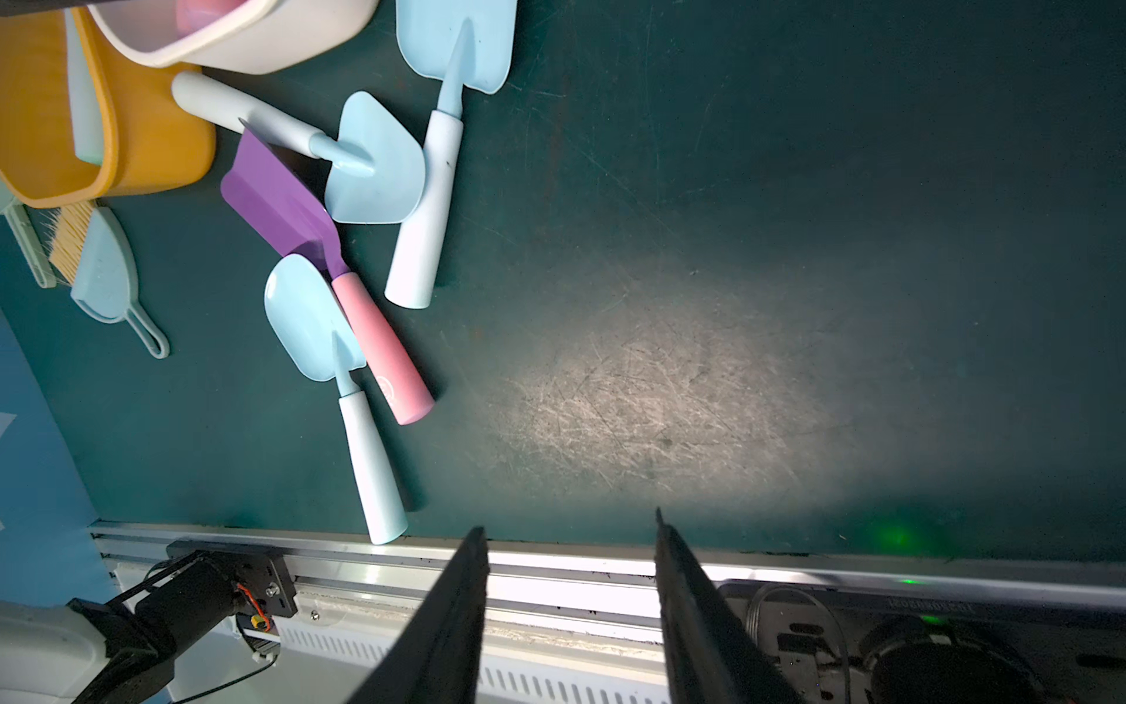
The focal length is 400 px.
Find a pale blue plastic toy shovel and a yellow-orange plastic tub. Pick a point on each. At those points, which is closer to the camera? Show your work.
Pale blue plastic toy shovel: pixel (302, 309), depth ≈ 28.6 cm
Yellow-orange plastic tub: pixel (158, 142), depth ≈ 25.5 cm
Depths: 25.5 < 28.6
Closer: yellow-orange plastic tub
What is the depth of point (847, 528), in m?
0.200
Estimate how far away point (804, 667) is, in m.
0.214
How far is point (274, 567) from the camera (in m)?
0.380
